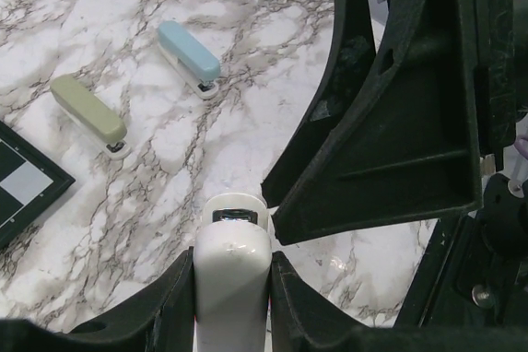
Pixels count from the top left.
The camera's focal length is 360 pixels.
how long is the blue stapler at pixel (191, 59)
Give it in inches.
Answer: 4.1 inches
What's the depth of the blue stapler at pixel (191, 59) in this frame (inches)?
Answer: 16.8 inches
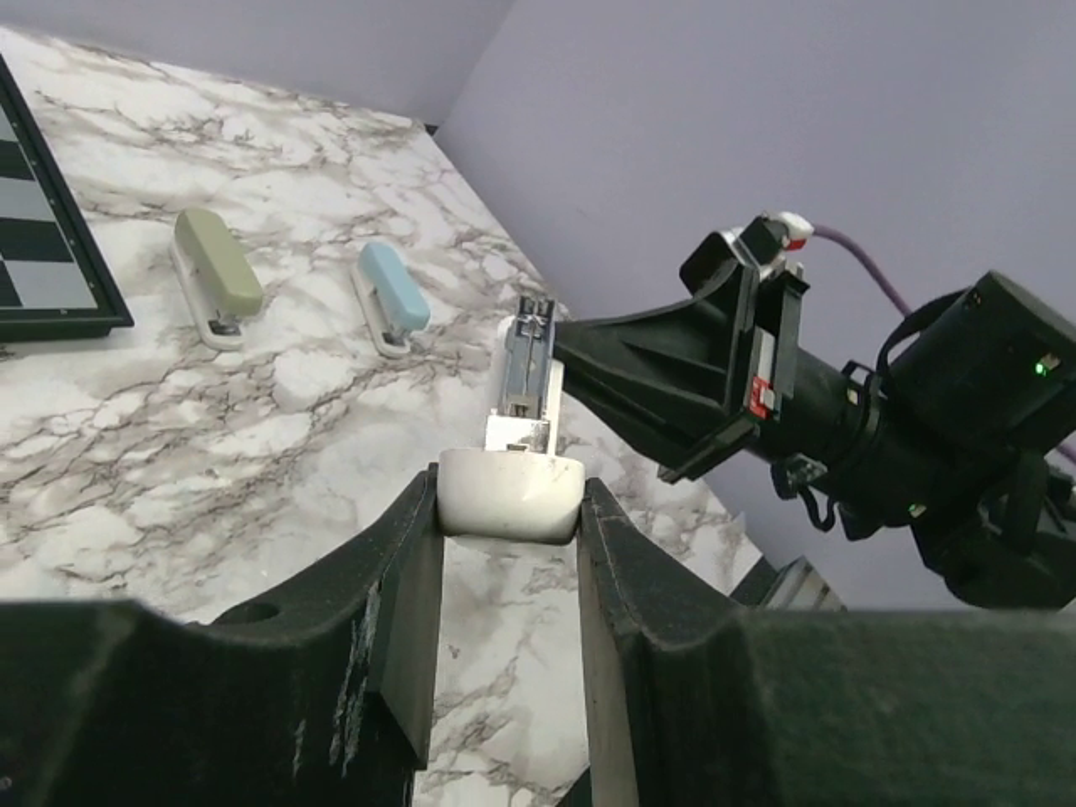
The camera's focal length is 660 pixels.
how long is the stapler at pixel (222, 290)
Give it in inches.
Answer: 4.0 inches
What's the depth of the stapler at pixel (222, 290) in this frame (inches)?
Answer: 16.5 inches
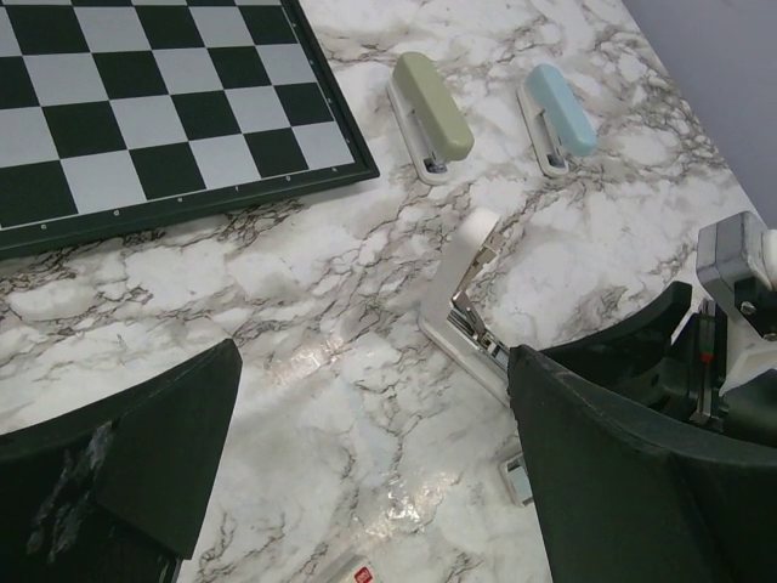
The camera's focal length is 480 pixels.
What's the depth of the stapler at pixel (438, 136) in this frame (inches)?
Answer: 14.1 inches
